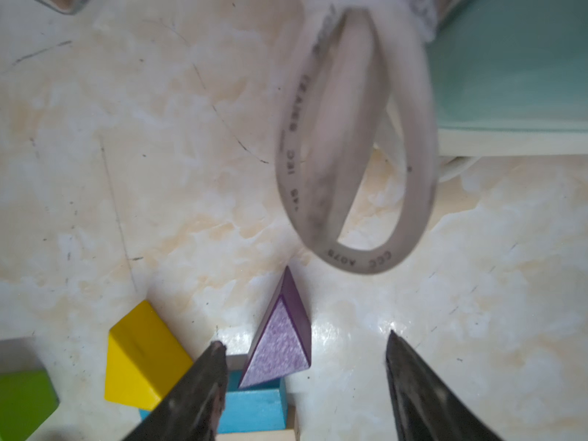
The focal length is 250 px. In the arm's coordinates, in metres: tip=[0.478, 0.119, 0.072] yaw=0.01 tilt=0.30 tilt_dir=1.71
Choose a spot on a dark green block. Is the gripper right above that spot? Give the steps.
Dark green block: pixel (21, 411)
Going straight down, the gripper lands at: (312, 288)
Gap right in the image ~ -0.178 m
Gap up in the image ~ -0.072 m
Image right, in the arm's axes = (cos(yaw), sin(yaw)) = (cos(0.01), sin(0.01)) = (1.000, 0.010)
Image up, in the arm's axes = (-sin(yaw), cos(yaw)) = (-0.010, 1.000)
Move = gap right * image right + gap up * image up = -0.178 * (1.000, 0.010) + (-0.072) * (-0.010, 1.000) = (-0.177, -0.074) m
Goal = tip + move = (0.478, 0.119) + (-0.177, -0.074) = (0.301, 0.045) m
Length of the move = sqrt((-0.177)**2 + (-0.074)**2) = 0.192 m
Lined up (within 0.02 m)? 0.192 >= 0.02, so no
